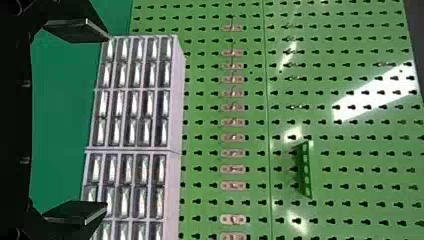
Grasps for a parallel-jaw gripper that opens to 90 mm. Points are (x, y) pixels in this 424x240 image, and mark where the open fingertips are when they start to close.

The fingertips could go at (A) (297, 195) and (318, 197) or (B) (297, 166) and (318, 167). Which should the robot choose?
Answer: B

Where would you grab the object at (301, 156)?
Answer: [[297, 171], [319, 173]]

